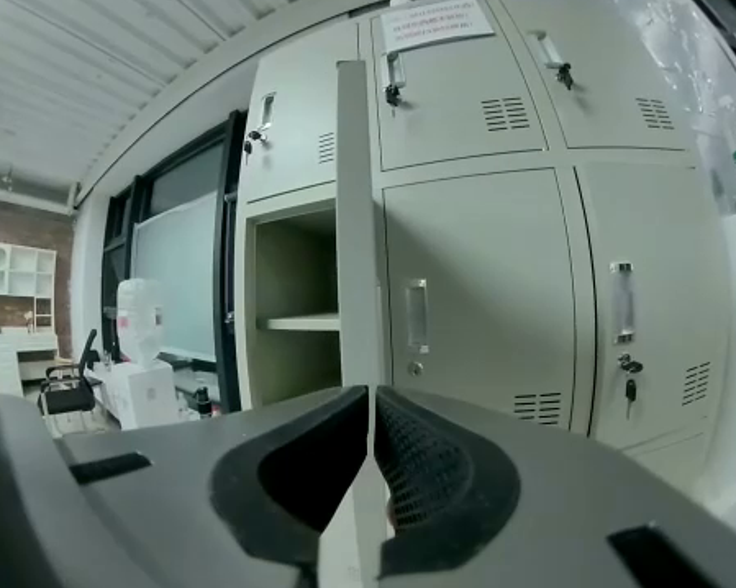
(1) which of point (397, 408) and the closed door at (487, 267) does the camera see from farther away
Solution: The closed door at (487, 267)
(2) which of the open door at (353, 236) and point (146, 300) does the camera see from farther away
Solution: Point (146, 300)
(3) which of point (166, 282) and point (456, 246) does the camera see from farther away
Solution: Point (166, 282)
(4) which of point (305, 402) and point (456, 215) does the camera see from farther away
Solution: Point (456, 215)
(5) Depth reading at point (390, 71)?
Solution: 14 in
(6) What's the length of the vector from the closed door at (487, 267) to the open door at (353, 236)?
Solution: 10 in
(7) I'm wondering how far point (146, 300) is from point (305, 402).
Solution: 63 in
